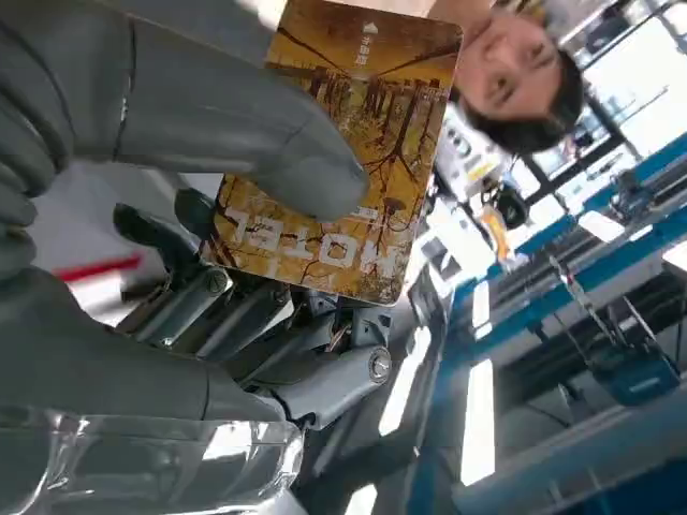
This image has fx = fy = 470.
Input: How far away from the viewer does the spot at (638, 333) sit? Answer in a sentence.
Output: It's about 1.78 meters away.
Input: What's the distance between the spot at (459, 187) and the spot at (542, 41)? Tell me briefly.
Output: Roughly 1.29 meters.
Input: The spot at (626, 330) — depth? Tell me briefly.
Output: Approximately 1.80 meters.
Input: The spot at (459, 187): more than 2.7 meters from the lens or not?
Output: nope
Input: In this picture, how far from the camera is the spot at (478, 167)? Tell me briefly.
Output: Depth: 1.90 meters.
Input: Is the separation between the spot at (542, 41) and the camera under 0.3 meters?
Output: nope
Input: How far are the spot at (638, 333) and the spot at (478, 167) from each other? Tell me briefly.
Output: 0.90 meters
